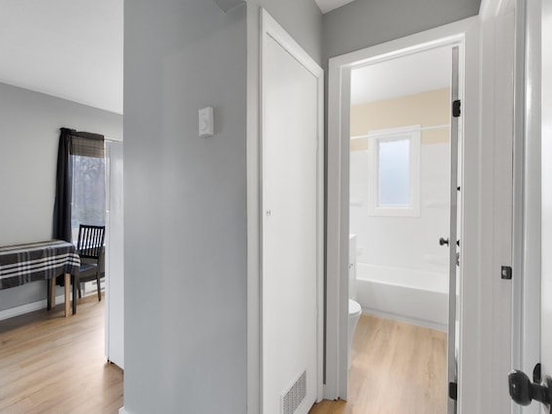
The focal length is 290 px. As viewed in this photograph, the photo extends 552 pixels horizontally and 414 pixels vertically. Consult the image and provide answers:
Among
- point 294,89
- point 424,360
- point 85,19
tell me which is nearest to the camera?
point 294,89

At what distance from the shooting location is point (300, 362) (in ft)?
5.39

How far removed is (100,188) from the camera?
4150mm

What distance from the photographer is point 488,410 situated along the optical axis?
1445 millimetres

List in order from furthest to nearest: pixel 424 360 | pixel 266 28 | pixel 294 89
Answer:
pixel 424 360 → pixel 294 89 → pixel 266 28

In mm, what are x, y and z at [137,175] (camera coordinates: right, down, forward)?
(-772, -178, 1569)

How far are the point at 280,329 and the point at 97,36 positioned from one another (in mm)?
2549

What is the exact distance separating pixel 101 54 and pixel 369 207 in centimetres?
344

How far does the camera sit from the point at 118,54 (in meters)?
2.53

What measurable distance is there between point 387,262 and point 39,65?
4.42 m

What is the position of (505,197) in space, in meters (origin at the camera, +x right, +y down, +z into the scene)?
(1.08, -0.05, 1.39)

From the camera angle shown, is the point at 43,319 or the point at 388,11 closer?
the point at 388,11

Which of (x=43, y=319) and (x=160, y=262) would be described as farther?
(x=43, y=319)

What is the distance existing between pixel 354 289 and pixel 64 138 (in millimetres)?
3985

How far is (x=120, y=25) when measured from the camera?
210 centimetres

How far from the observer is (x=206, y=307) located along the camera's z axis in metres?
1.30

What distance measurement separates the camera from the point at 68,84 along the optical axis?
10.4 ft

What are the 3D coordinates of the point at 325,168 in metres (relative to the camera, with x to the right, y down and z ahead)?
(0.32, -0.25, 1.90)

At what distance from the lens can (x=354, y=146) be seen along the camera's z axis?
13.2ft

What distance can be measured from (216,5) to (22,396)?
2.67 meters

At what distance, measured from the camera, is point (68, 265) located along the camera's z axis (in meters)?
3.22

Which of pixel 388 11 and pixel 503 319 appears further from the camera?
pixel 388 11

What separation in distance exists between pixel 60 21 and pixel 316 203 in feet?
7.36
